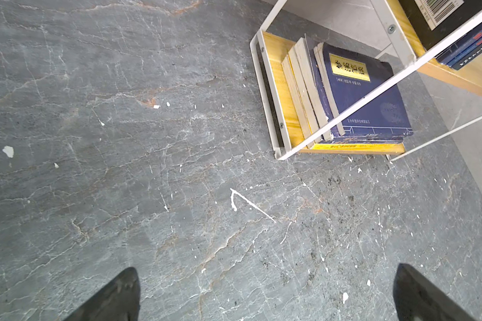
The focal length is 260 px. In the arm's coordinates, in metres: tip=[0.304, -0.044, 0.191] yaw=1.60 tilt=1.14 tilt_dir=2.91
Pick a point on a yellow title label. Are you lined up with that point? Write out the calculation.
Yellow title label: pixel (349, 67)
Where the gripper would land, going straight down: (168, 310)
Error right in the image ≈ 0.180 m
Error up in the image ≈ 0.288 m
Image right, in the arm's axes = (cos(yaw), sin(yaw)) = (cos(1.60), sin(1.60)) = (-0.029, 1.000)
Image up, in the arm's axes = (-sin(yaw), cos(yaw)) = (-1.000, -0.029)
Move = error right · image right + error up · image up = 0.180 · (-0.029, 1.000) + 0.288 · (-1.000, -0.029) = (-0.293, 0.172) m
Target = tip + move = (0.304, -0.044) + (-0.293, 0.172) = (0.011, 0.128) m
Length of the move = √((-0.293)² + 0.172²) = 0.340 m
Lined up (within 0.02 m)? 0.340 ≥ 0.02, so no
